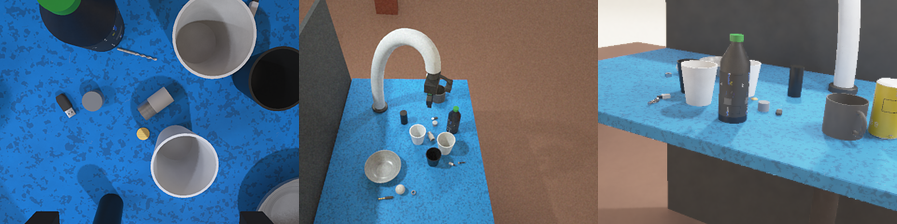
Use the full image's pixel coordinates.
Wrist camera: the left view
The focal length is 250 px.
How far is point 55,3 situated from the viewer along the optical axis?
17.5 centimetres

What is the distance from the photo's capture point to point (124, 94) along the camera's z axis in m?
0.381

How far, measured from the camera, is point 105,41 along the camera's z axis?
270mm

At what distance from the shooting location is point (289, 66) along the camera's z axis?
0.323 meters

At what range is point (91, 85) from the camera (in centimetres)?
37.7

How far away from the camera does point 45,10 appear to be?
0.686ft

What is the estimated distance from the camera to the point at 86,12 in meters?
0.204

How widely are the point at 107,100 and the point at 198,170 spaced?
6.54 inches

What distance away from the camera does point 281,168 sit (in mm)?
411

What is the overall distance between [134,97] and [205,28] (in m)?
0.144

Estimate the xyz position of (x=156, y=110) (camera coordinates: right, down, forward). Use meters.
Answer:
(0.010, -0.002, 0.363)

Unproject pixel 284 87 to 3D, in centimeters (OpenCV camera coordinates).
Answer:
(18.0, -3.3, 33.5)

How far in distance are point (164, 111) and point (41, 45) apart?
20.3 cm

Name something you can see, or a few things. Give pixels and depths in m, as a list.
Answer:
- cylinder (93,100): 0.359 m
- coin (142,133): 0.391 m
- battery (155,104): 0.359 m
- bottle (87,14): 0.206 m
- cup (183,162): 0.386 m

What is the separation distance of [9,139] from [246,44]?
0.360m
